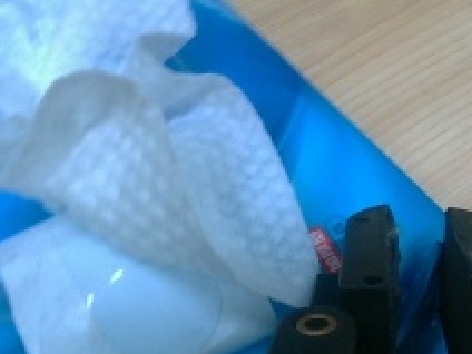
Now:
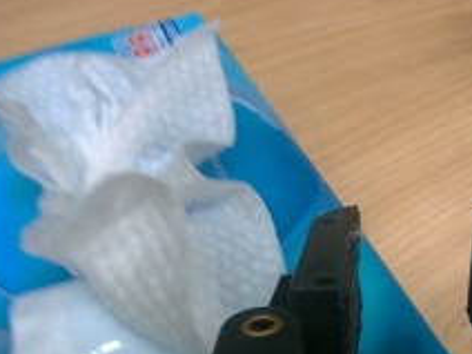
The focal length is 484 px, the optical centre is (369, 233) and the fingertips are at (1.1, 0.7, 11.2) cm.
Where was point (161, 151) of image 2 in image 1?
[115, 60]
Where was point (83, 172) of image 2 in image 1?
[34, 98]
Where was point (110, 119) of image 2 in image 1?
[46, 32]
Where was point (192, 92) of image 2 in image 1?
out of view
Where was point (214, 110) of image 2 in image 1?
[165, 1]
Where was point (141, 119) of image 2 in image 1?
[82, 26]
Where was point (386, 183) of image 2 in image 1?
[380, 103]
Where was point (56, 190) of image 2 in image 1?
[5, 118]
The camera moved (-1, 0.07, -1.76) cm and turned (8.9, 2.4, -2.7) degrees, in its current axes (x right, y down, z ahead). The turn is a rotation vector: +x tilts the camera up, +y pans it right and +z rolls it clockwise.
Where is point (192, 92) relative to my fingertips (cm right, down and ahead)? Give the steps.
Same point in image 1: out of view, so can't triangulate
Estimated depth: about 13.8 cm
Right of the camera = (x - centre x) * depth / focal length = (192 - 369) * 13.8 / 484 = -5.0 cm
Down from the camera = (y - centre y) * depth / focal length = (92 - 233) * 13.8 / 484 = -4.0 cm
From the fingertips = (right, down, depth) - fingertips = (-5.0, -4.0, 13.8) - (1.1, 0.7, 11.2) = (-6.1, -4.7, 2.6) cm
Between the fingers? no
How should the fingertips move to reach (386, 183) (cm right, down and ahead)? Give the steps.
Same point in image 1: (380, 103)
Lens distortion: small
Without the rotation = (380, 103) rotated by (-8.9, -2.4, 2.7) degrees = (364, 181)
Shift in x = 364 - 386 = -22 px
Pixels from centre = 364 - 369 = -5 px
Depth = (focal length * move right - pixels from centre * move ahead) / shift = (484 * (-1) - (-5) * (-1.76)) / (-22) = (-484 - 8.8) / (-22) = -492.8 / (-22) = 22.4 cm
Right of the camera = (x - centre x) * depth / focal length = (386 - 369) * 22.4 / 484 = 0.8 cm
Down from the camera = (y - centre y) * depth / focal length = (183 - 233) * 22.4 / 484 = -2.3 cm
From the fingertips = (right, down, depth) - fingertips = (0.8, -2.3, 22.4) - (1.1, 0.7, 11.2) = (-0.3, -3.0, 11.2) cm
Between the fingers? no
